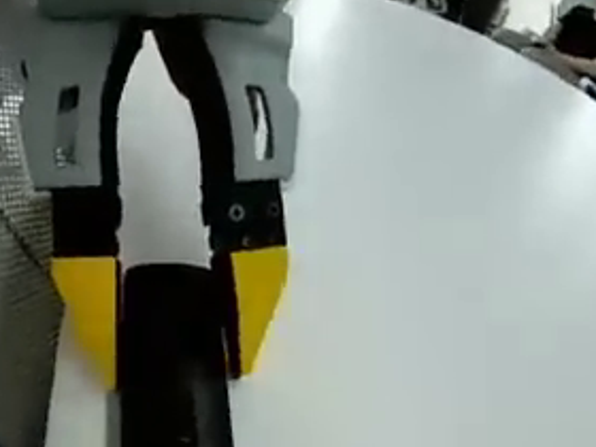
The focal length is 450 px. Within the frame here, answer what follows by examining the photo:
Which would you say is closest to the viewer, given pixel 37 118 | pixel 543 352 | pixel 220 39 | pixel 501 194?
pixel 37 118

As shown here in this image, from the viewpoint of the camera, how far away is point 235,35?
0.144 meters

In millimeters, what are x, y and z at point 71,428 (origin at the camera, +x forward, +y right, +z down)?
(126, -76, 68)

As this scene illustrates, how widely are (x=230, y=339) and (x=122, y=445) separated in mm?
55

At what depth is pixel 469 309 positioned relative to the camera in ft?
0.738

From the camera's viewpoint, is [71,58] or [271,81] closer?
[71,58]

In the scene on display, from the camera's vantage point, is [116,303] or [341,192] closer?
[116,303]

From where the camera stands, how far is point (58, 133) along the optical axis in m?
0.125

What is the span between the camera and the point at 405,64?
461 mm

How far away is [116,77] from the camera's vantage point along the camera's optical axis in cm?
13.6

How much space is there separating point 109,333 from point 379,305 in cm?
12.4

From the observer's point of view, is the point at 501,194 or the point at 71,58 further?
the point at 501,194

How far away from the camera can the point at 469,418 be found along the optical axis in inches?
7.03

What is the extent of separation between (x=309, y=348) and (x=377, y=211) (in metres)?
0.105

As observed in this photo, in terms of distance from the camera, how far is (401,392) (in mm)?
177

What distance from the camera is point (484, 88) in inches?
20.06

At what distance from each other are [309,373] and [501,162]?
11.35 inches

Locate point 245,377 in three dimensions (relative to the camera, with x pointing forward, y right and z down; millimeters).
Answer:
(161, -19, 58)

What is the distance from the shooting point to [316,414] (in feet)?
0.520

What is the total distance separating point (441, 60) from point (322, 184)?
1.225 ft

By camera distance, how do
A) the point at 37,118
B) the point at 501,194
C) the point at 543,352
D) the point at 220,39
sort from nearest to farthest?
the point at 37,118 → the point at 220,39 → the point at 543,352 → the point at 501,194

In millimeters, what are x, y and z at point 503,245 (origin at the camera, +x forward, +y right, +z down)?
(278, 136, 5)

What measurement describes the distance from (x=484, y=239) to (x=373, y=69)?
21.6 cm
